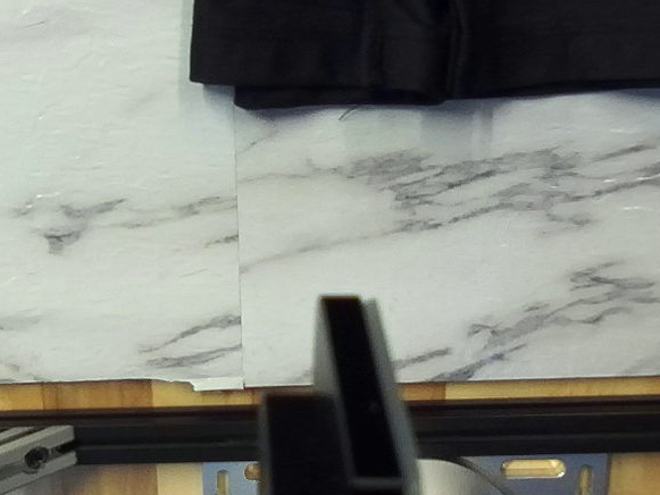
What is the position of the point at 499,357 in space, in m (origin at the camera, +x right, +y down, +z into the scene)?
(0.074, 0.049, 0.542)

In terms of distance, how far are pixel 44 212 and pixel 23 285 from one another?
3.5 cm

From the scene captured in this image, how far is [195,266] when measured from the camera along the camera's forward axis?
520 millimetres

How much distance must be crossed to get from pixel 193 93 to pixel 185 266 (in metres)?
0.07

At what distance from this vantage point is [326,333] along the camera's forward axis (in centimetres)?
13.6

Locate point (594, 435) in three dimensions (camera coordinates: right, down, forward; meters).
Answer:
(0.118, 0.085, 0.549)

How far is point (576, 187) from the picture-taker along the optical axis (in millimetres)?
523

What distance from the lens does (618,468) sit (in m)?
0.57

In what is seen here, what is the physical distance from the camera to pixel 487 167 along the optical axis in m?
0.52

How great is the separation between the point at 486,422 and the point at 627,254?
0.10 metres

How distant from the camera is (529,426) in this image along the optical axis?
1.797 feet

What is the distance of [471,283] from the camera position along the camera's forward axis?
0.53 meters

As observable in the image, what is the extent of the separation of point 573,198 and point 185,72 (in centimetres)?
17.2

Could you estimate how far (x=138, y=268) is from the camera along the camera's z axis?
519mm

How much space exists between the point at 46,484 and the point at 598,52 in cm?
31.0

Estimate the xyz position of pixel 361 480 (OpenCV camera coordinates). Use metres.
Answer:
(0.003, 0.022, 0.111)

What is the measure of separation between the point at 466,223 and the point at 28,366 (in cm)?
20.3

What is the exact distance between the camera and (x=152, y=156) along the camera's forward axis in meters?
0.51
